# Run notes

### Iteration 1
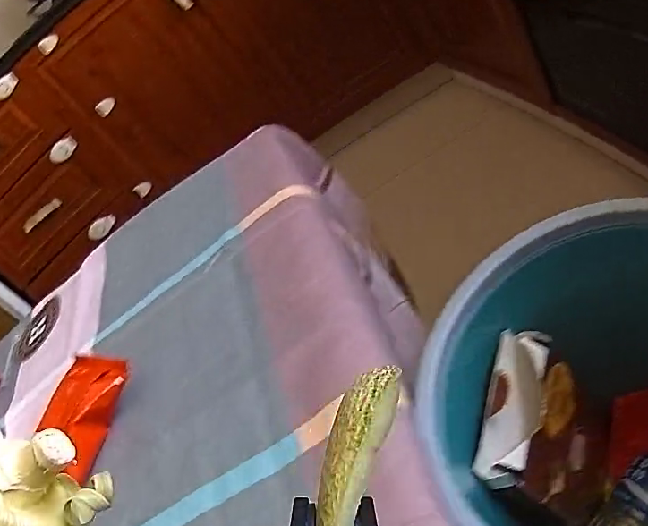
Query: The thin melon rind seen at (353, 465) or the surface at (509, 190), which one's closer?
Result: The thin melon rind seen at (353, 465).

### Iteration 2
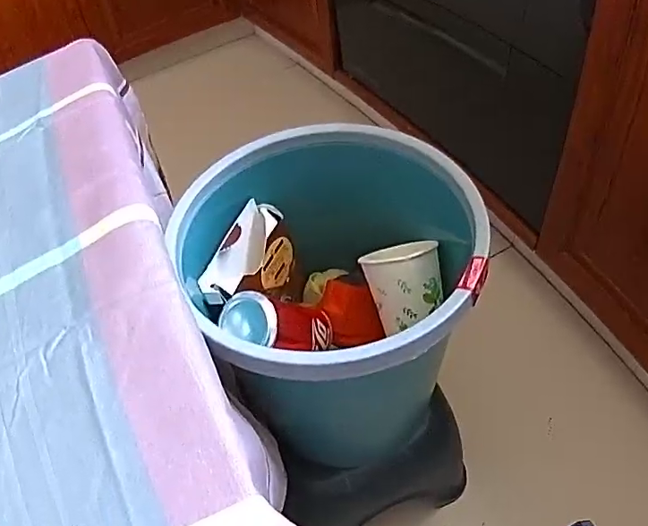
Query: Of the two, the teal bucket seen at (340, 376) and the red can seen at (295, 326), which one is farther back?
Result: The red can.
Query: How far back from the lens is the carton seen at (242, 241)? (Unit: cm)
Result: 45.2 cm.
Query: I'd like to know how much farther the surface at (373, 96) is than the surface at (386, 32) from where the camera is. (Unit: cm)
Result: 16.2 cm.
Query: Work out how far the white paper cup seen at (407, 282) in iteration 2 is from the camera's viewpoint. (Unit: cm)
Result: 43.8 cm.
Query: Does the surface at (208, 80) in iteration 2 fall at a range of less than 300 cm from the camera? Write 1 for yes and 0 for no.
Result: 1
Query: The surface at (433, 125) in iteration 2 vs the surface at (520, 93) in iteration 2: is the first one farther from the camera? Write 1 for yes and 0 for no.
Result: 1
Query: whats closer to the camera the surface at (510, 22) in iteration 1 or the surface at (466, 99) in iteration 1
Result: The surface at (510, 22) in iteration 1.
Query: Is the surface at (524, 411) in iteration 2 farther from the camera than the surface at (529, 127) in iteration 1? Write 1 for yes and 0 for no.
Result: 0
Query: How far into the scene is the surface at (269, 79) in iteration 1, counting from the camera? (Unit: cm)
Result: 129.8 cm.
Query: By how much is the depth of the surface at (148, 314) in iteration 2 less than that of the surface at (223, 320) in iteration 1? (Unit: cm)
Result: 6.0 cm.
